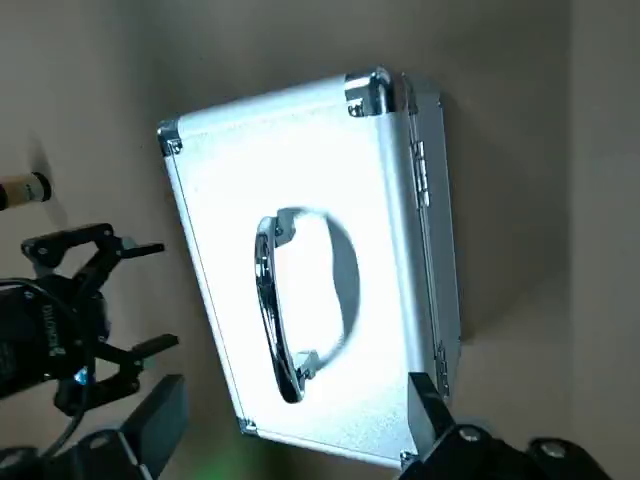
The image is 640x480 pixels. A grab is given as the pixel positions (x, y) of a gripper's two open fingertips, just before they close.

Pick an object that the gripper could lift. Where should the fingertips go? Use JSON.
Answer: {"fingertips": [[257, 308], [341, 298]]}

